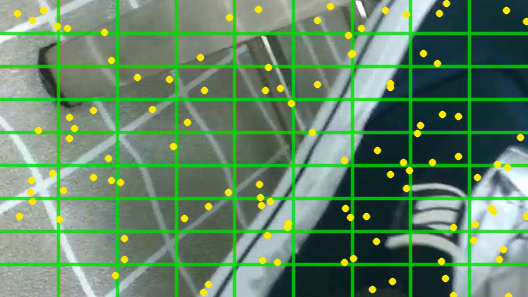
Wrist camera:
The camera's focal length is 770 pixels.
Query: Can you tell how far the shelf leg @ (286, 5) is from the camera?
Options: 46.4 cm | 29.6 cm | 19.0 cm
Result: 19.0 cm
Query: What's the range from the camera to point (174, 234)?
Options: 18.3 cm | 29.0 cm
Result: 29.0 cm
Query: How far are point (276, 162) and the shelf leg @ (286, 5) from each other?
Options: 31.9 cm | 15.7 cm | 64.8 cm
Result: 15.7 cm
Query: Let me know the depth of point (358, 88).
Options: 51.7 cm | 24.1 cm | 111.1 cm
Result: 24.1 cm
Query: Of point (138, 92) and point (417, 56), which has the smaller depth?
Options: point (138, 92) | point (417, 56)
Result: point (417, 56)
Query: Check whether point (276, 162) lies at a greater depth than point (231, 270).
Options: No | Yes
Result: Yes
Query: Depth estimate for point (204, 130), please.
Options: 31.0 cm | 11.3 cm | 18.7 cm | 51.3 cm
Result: 31.0 cm
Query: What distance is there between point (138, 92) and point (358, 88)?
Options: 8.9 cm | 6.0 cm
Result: 8.9 cm
